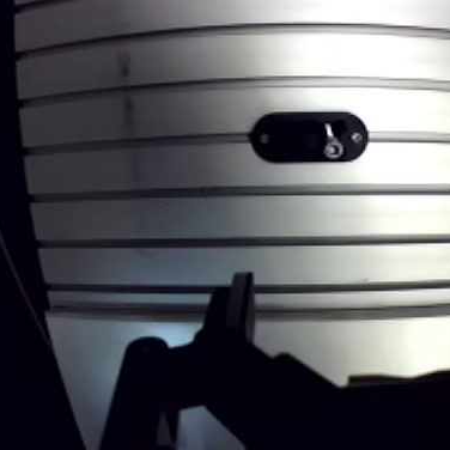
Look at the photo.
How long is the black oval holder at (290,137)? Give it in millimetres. Around 106 millimetres long.
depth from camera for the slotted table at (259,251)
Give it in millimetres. It's about 445 millimetres away.
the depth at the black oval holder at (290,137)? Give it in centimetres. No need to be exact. The depth is 40 centimetres.
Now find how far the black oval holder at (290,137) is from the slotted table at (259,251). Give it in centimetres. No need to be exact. About 12 centimetres apart.
